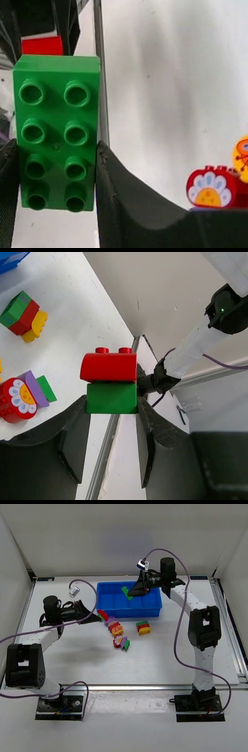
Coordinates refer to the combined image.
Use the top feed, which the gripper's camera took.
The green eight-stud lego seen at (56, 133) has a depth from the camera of 12.7 cm.
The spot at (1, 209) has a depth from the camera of 10.0 cm.
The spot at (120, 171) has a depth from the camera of 10.6 cm.
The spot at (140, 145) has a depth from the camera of 52.6 cm.
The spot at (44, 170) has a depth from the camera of 13.4 cm.
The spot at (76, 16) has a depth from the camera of 33.3 cm.
